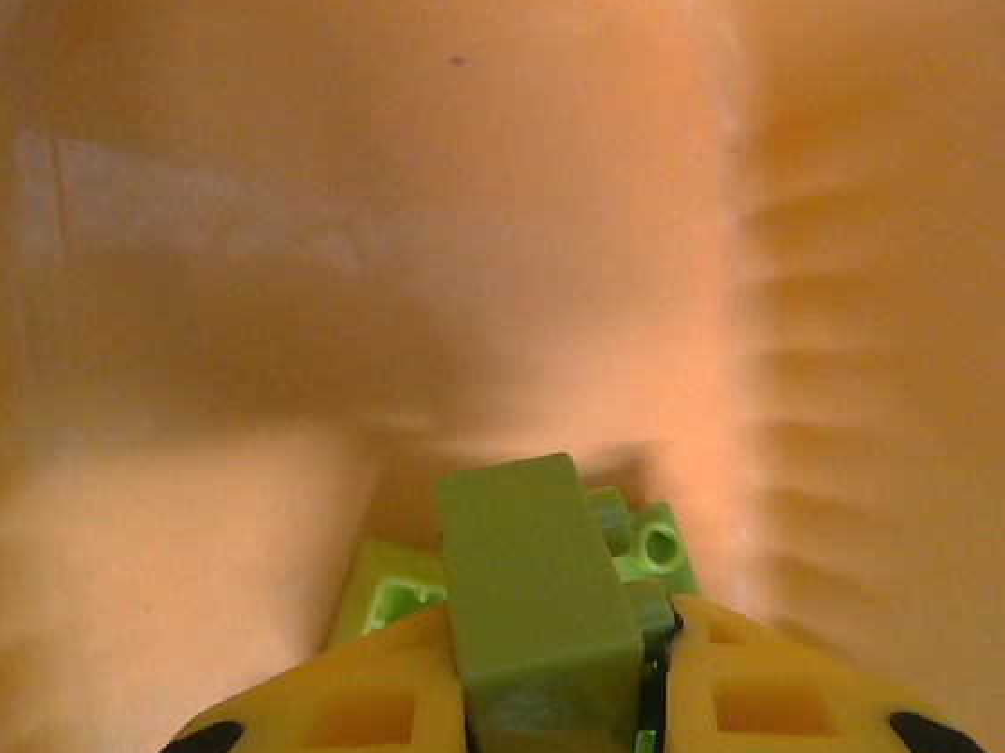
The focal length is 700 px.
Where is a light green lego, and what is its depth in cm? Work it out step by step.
Position in the image: (546, 635)
Endpoints: (456, 649), (634, 615)
Size in pixels = √((634 − 456)² + (649 − 615)²) = 181 px
Real size ≈ 1.9 cm
Distance from the camera = focal length × real size / size in pixels = 700 × 1.9 / 181 = 7.3 cm
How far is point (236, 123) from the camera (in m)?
0.112
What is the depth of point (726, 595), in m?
0.158
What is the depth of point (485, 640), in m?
0.073
